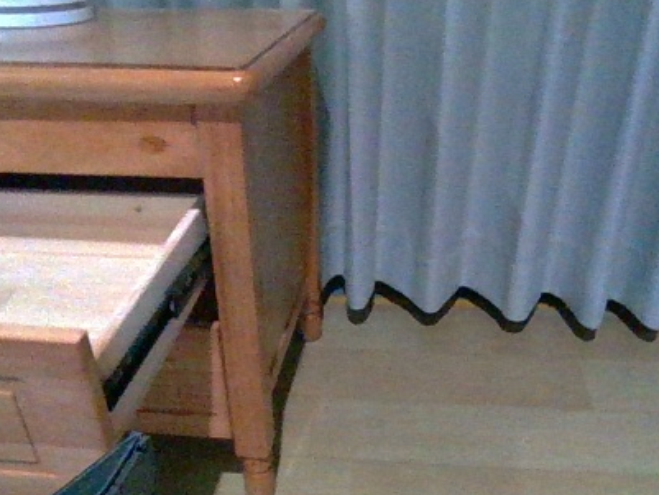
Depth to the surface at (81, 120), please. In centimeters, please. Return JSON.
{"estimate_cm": 55.4}

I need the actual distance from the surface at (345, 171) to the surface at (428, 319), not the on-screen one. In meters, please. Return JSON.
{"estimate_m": 0.293}

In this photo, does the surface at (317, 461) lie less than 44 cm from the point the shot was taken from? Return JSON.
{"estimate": false}

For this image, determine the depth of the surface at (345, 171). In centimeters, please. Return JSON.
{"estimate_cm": 103.5}

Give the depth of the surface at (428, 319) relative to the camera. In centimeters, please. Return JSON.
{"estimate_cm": 111.8}

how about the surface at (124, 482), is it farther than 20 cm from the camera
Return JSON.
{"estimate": false}

